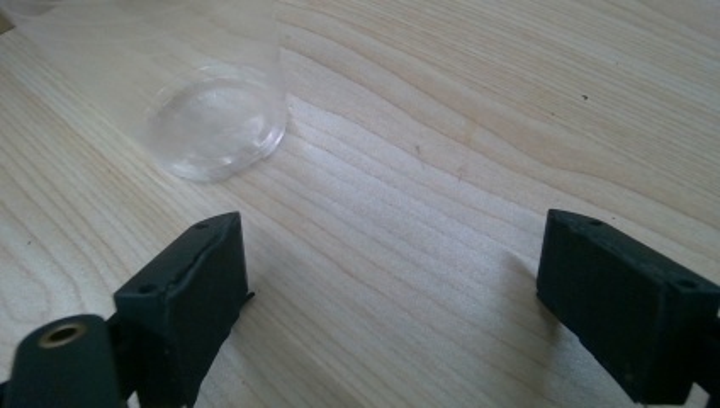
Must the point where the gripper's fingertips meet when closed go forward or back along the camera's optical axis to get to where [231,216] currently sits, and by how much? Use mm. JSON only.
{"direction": "back", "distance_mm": 31}

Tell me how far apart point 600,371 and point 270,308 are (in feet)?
0.277

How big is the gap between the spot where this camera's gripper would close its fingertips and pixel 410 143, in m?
0.031

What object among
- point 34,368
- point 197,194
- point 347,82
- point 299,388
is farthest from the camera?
point 347,82

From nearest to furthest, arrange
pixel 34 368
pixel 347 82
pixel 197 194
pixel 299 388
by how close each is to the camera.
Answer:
pixel 34 368 → pixel 299 388 → pixel 197 194 → pixel 347 82

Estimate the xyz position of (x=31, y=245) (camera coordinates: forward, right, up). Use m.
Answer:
(0.107, -0.096, -0.012)

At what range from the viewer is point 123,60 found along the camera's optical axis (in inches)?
5.73

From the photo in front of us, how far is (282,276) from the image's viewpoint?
10.2 centimetres

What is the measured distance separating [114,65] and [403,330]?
0.482 ft

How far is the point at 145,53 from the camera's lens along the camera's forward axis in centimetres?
14.8

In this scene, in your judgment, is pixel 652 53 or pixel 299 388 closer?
pixel 299 388

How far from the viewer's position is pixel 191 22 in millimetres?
157

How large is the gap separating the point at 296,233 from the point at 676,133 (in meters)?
0.133

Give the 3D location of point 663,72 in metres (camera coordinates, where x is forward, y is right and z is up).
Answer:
(0.140, 0.116, 0.050)

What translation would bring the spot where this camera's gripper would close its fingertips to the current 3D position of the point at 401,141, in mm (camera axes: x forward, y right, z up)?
(12, 5, 27)

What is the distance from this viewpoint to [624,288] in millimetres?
63

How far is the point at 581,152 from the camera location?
0.402 ft

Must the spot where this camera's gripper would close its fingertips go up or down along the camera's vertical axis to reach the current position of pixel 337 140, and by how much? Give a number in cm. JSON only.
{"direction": "up", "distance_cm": 2.8}

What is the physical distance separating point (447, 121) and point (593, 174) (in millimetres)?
50

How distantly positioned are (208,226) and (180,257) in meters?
0.013

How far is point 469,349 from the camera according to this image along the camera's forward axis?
0.093 metres

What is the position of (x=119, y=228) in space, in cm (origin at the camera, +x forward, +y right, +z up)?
(11.0, -7.2, -0.7)

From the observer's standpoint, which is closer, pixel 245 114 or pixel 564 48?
pixel 245 114

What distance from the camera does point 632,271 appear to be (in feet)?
0.200

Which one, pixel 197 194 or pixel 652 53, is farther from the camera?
pixel 652 53

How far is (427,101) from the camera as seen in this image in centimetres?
13.4
